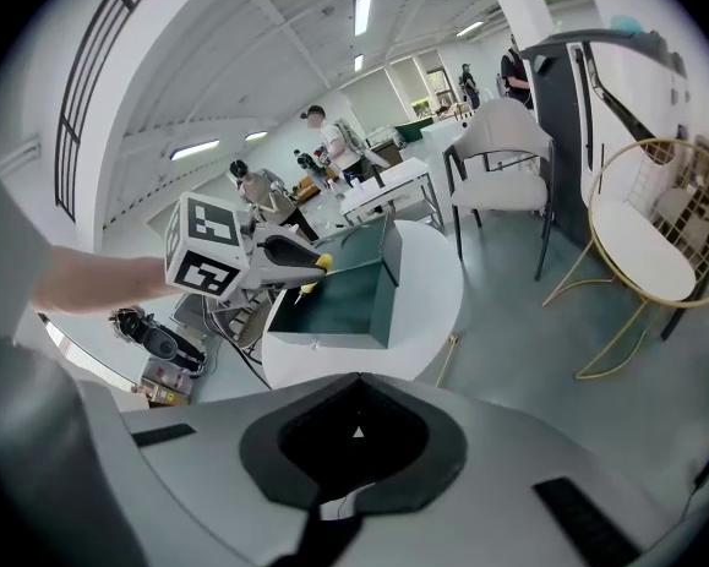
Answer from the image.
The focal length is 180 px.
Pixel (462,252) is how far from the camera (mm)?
Pixel (462,252) appears at a camera distance of 1063 millimetres.
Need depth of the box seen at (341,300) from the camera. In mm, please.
The z-distance from the camera to the box seen at (341,300) is 298 millimetres.
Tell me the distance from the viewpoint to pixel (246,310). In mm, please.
From the lens, pixel (246,310) is about 1419 millimetres away.
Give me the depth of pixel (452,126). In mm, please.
The depth at pixel (452,126) is 2575 millimetres.
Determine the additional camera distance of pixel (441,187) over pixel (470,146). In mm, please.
Depth-wise, pixel (441,187) exceeds pixel (470,146) by 1377 millimetres.
